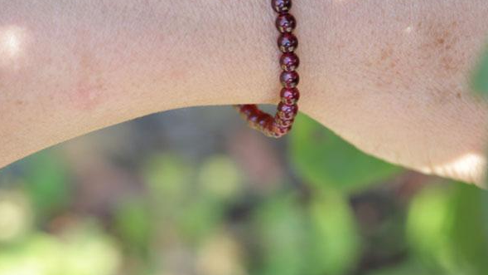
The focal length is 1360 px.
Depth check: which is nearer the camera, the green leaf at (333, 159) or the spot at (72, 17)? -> The spot at (72, 17)
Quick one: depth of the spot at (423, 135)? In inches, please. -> About 11.9 inches
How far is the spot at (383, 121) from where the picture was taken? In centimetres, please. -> About 30.3 centimetres
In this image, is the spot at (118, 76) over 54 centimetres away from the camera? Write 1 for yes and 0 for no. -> 0
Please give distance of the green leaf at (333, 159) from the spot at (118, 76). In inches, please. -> About 3.1 inches
